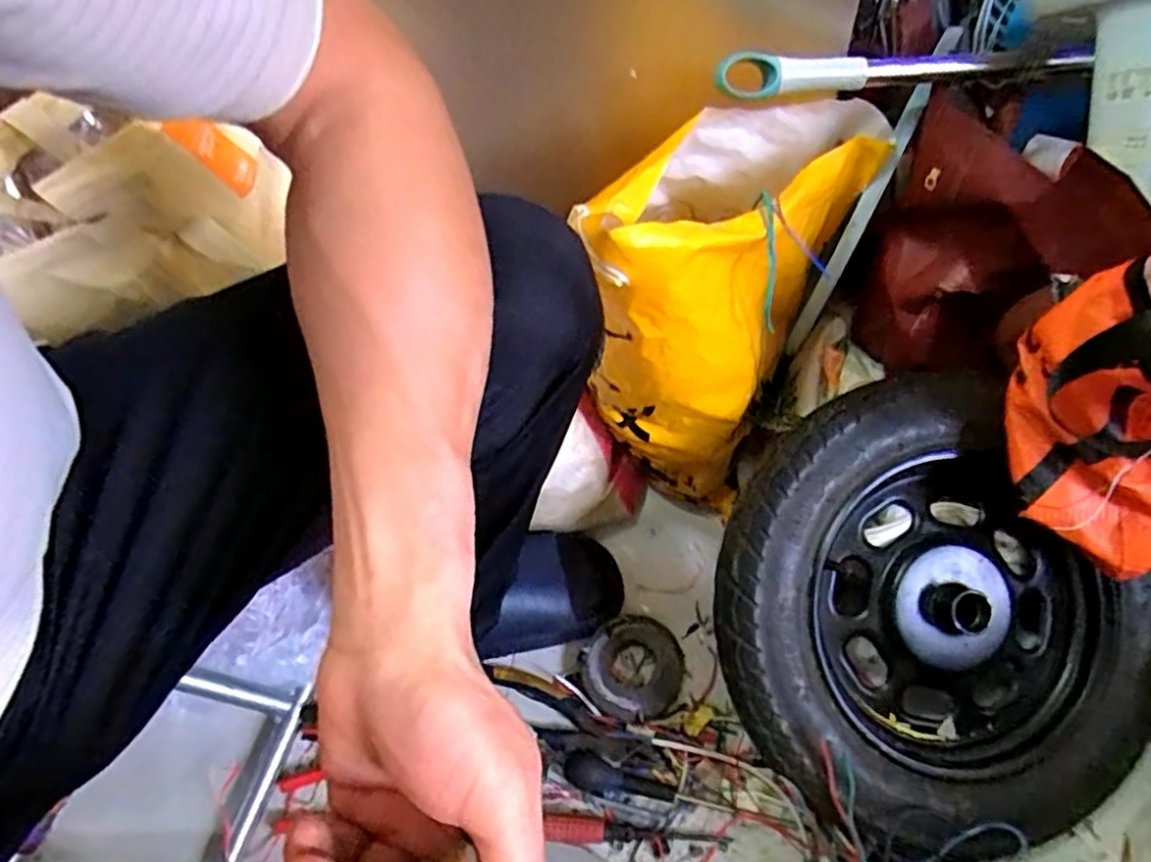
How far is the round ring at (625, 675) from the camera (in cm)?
66.7
